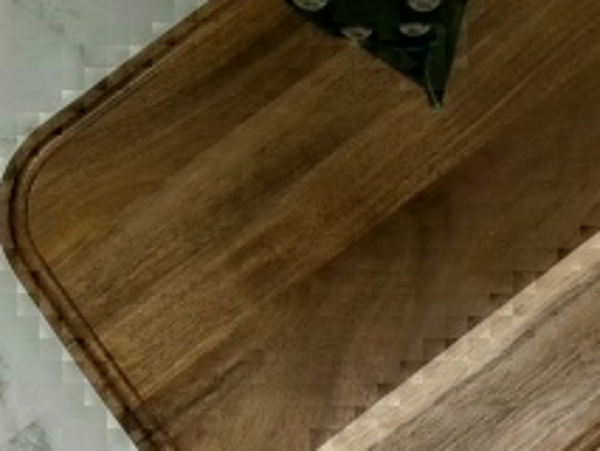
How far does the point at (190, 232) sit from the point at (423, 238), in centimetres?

about 12.2 cm

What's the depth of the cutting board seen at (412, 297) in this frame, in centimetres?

about 44.0 cm

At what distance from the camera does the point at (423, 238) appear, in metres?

about 0.445 m

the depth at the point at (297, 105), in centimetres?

about 46.9 cm

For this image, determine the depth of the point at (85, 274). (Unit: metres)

about 0.466 m

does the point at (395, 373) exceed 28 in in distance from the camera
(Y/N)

N

